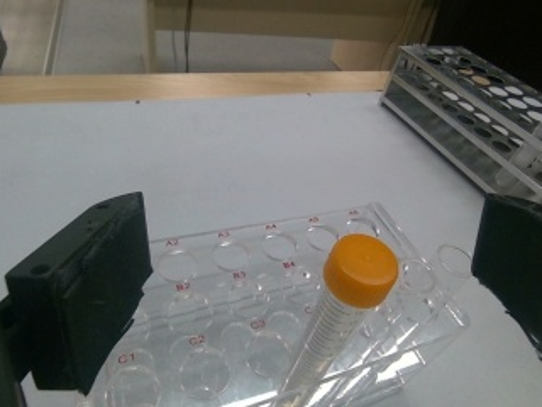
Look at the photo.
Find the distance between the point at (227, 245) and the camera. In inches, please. 6.8
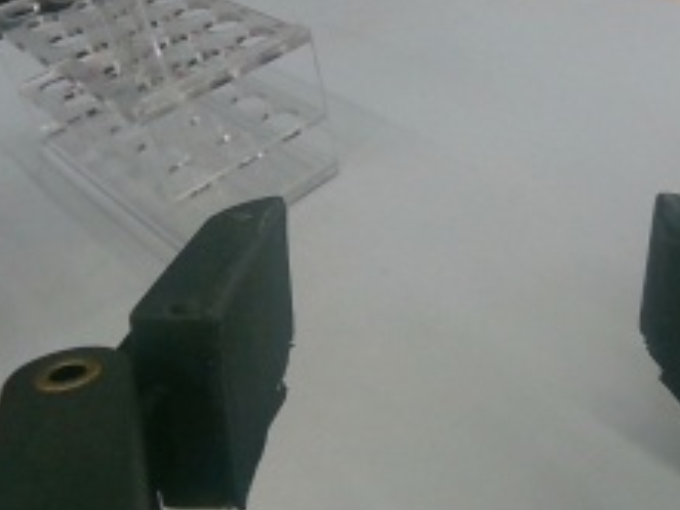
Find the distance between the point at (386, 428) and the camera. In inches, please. 8.5
